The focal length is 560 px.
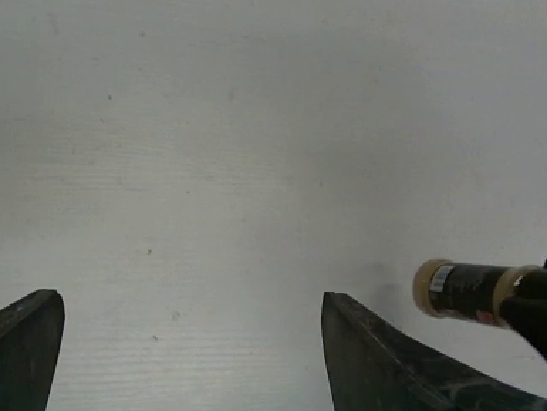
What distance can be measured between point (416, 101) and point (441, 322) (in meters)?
0.171

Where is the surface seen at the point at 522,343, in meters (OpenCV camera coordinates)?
(0.205, 0.115, 0.481)

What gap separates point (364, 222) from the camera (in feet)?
1.375

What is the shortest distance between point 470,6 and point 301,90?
17.0cm

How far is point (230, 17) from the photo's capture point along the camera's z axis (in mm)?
380

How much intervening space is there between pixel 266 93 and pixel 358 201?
0.103 meters

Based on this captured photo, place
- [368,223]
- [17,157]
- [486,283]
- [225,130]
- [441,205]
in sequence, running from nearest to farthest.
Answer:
[17,157] → [486,283] → [225,130] → [368,223] → [441,205]

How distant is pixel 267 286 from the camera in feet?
1.259

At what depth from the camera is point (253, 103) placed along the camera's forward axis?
0.385 meters

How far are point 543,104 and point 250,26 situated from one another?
269 millimetres

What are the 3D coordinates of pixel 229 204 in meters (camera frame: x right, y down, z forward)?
(-0.030, -0.001, 0.374)

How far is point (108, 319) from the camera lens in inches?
13.23

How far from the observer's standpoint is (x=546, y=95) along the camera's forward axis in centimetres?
50.1

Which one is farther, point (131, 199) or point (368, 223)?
point (368, 223)

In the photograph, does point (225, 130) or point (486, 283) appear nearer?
point (486, 283)

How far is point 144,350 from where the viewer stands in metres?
0.345

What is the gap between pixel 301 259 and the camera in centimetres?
39.6

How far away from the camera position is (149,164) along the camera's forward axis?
0.352 m

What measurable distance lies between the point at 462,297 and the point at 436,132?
149 millimetres

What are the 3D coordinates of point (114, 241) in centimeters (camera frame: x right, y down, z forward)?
(-10.0, 2.2, 34.0)

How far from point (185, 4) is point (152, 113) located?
7.5 centimetres

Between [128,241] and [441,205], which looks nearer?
[128,241]

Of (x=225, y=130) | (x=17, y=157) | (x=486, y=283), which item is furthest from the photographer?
(x=225, y=130)
